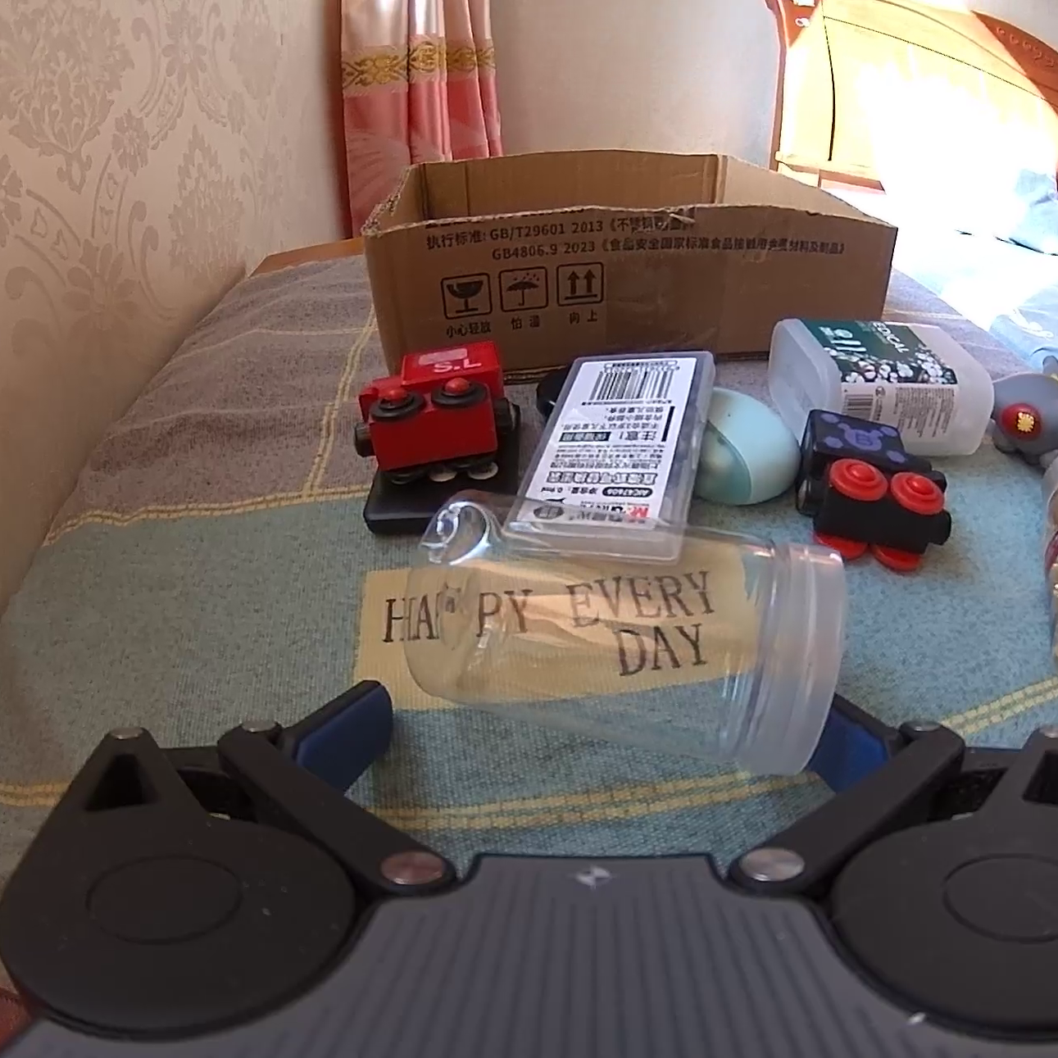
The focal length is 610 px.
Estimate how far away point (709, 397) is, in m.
0.206
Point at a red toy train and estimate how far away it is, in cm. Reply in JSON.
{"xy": [437, 420], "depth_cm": 19.0}
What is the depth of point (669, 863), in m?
0.060
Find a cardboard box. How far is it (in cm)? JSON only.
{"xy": [560, 256], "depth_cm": 23.1}
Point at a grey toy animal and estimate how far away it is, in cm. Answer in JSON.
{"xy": [1042, 412], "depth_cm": 20.7}
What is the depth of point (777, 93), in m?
1.114
